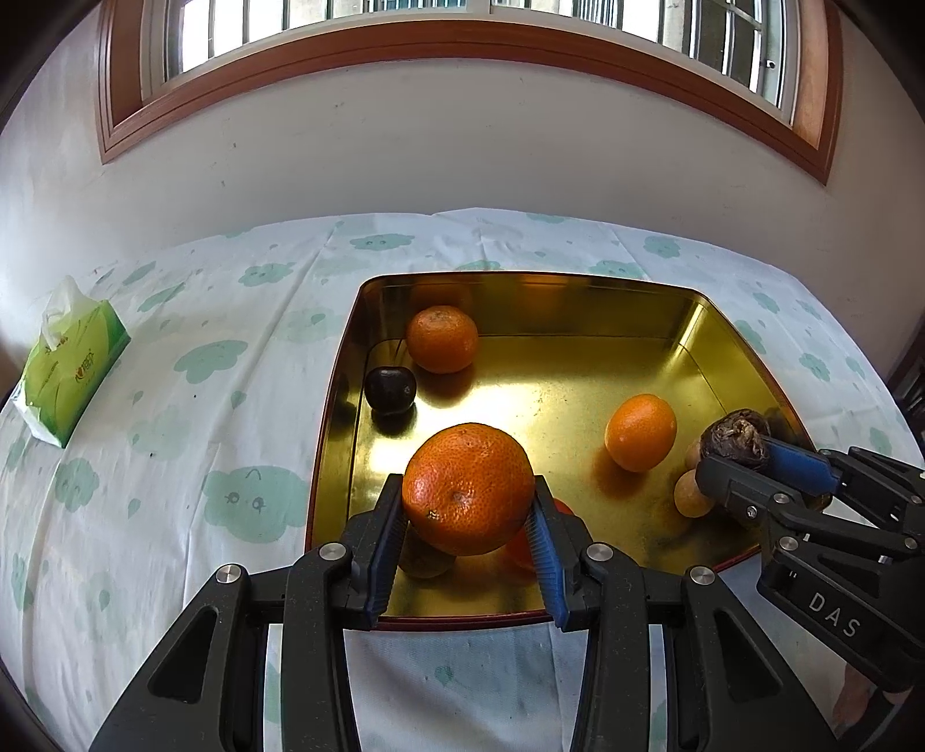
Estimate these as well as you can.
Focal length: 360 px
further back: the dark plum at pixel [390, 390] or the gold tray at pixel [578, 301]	gold tray
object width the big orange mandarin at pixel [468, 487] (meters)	0.04
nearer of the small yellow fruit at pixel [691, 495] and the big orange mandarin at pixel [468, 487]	big orange mandarin
